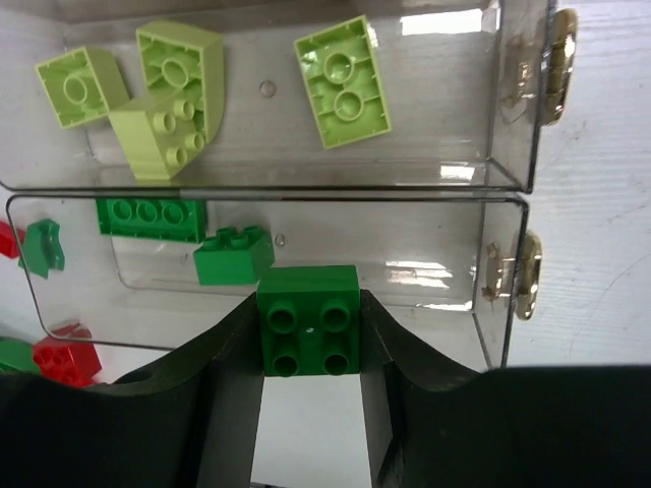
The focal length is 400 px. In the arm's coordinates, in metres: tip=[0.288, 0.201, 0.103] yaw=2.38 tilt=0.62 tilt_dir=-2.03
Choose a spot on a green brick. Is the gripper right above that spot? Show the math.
Green brick: pixel (308, 305)
Spot straight below the gripper: (313, 298)
Error right in the picture ≈ 0.004 m
Error up in the picture ≈ 0.008 m
Picture right, in the arm's axes = (cos(yaw), sin(yaw)) = (cos(2.38), sin(2.38)) = (-0.724, 0.690)
Picture up, in the arm's axes = (-sin(yaw), cos(yaw)) = (-0.690, -0.724)
Move = error right × picture right + error up × picture up = 0.004 × (-0.724, 0.690) + 0.008 × (-0.690, -0.724) = (-0.008, -0.003) m
Goal = tip + move = (0.288, 0.201) + (-0.008, -0.003) = (0.280, 0.198) m
Distance to move = √((-0.008)² + (-0.003)²) = 0.009 m
Lined up (within 0.02 m)? 0.009 < 0.02, so yes
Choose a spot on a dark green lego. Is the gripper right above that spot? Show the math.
Dark green lego: pixel (231, 258)
Spot straight below the gripper: (313, 298)
Error right in the picture ≈ -0.054 m
Error up in the picture ≈ -0.002 m
Picture right, in the arm's axes = (cos(yaw), sin(yaw)) = (cos(2.38), sin(2.38)) = (-0.724, 0.690)
Picture up, in the arm's axes = (-sin(yaw), cos(yaw)) = (-0.690, -0.724)
Move = error right × picture right + error up × picture up = -0.054 × (-0.724, 0.690) + (-0.002) × (-0.690, -0.724) = (0.040, -0.036) m
Goal = tip + move = (0.288, 0.201) + (0.040, -0.036) = (0.328, 0.165) m
Distance to move = √(0.040² + (-0.036)²) = 0.054 m
Lined up (within 0.02 m)? 0.054 ≥ 0.02, so no
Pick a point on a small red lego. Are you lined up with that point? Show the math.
Small red lego: pixel (7, 239)
Spot straight below the gripper: (313, 298)
Error right in the picture ≈ -0.219 m
Error up in the picture ≈ -0.004 m
Picture right, in the arm's axes = (cos(yaw), sin(yaw)) = (cos(2.38), sin(2.38)) = (-0.724, 0.690)
Picture up, in the arm's axes = (-sin(yaw), cos(yaw)) = (-0.690, -0.724)
Move = error right × picture right + error up × picture up = -0.219 × (-0.724, 0.690) + (-0.004) × (-0.690, -0.724) = (0.161, -0.148) m
Goal = tip + move = (0.288, 0.201) + (0.161, -0.148) = (0.449, 0.053) m
Distance to move = √(0.161² + (-0.148)²) = 0.219 m
Lined up (within 0.02 m)? 0.219 ≥ 0.02, so no
